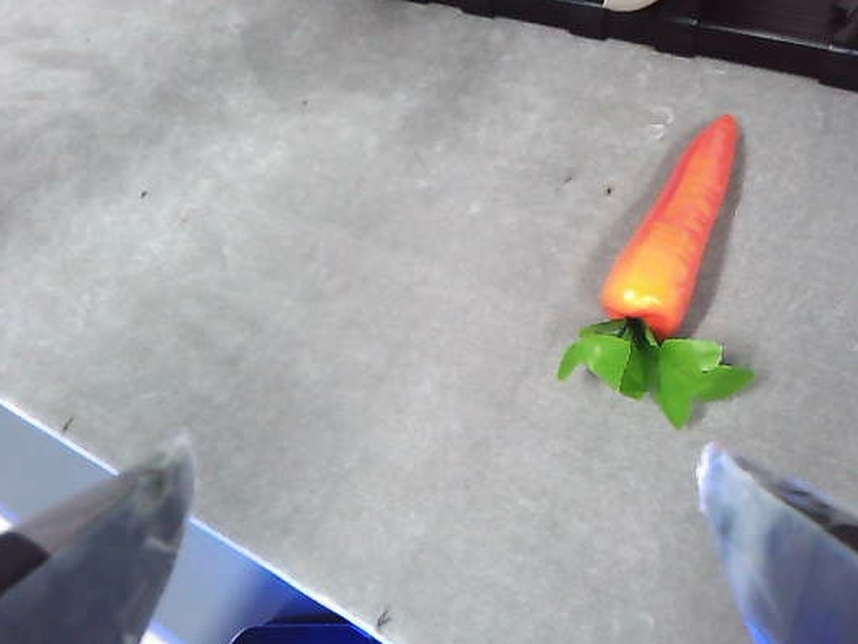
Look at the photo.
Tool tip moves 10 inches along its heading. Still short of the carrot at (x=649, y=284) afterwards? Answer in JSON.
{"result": false}

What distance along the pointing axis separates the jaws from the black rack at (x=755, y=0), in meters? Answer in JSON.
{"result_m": 0.355}

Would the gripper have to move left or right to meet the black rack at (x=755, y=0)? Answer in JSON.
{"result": "right"}

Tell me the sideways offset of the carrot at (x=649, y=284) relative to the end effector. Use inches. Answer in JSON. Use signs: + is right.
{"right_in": 3.5}

